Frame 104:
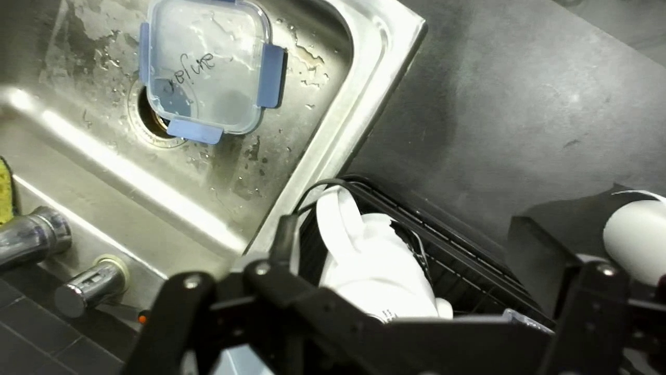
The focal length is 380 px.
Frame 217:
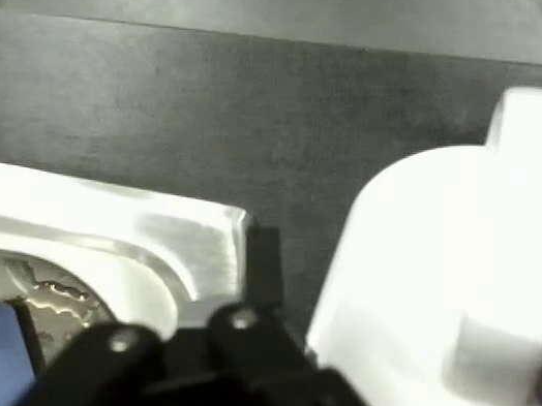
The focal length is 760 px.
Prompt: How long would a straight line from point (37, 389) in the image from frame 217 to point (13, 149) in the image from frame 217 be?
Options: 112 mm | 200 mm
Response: 200 mm

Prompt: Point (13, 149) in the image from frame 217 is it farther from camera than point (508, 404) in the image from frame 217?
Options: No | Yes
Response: Yes

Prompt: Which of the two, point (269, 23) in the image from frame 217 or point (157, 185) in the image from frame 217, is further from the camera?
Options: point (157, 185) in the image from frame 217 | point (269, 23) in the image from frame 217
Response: point (269, 23) in the image from frame 217

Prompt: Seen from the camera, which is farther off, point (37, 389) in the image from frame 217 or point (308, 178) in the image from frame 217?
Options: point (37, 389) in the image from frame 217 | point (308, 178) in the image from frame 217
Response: point (308, 178) in the image from frame 217

